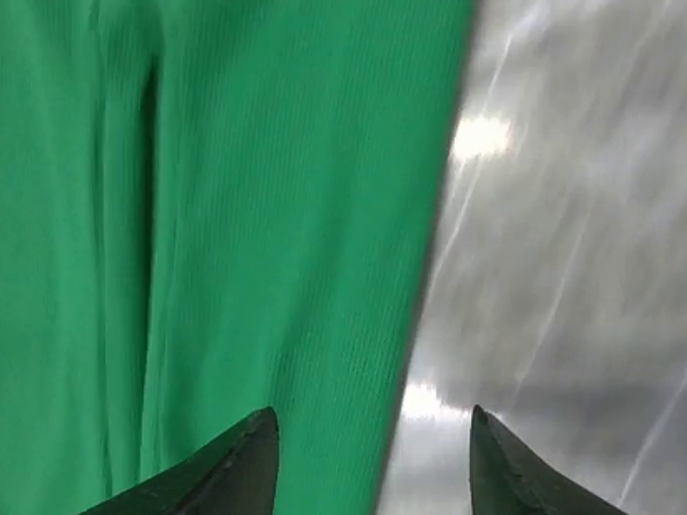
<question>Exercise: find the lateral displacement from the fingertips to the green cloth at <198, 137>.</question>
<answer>Close to 55 mm left.</answer>
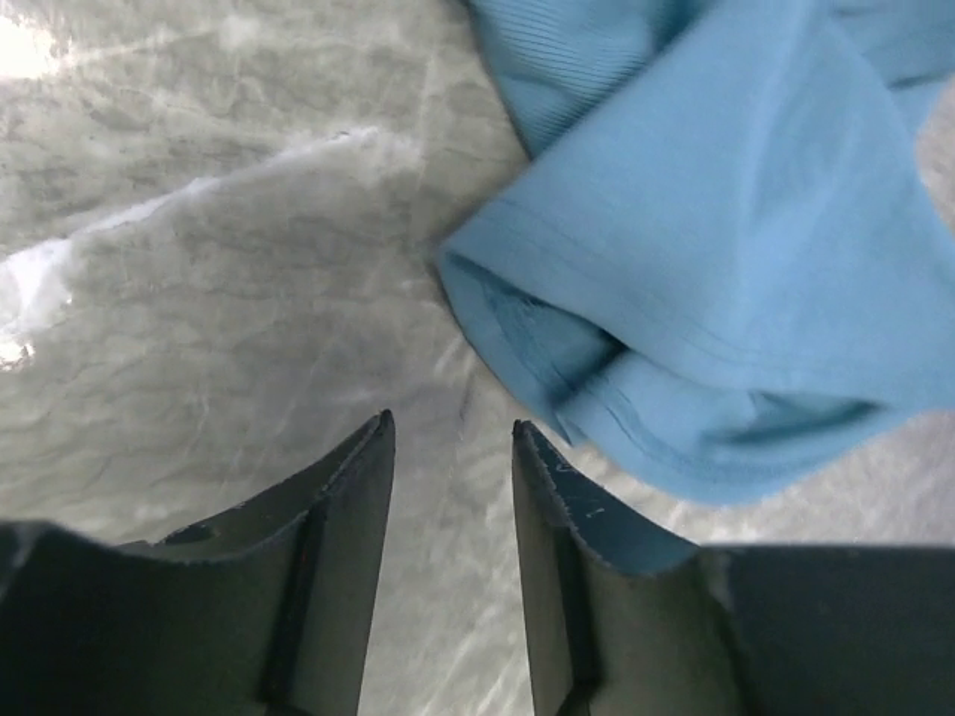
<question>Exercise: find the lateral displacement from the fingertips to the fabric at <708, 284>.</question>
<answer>Close to 77 mm right.</answer>
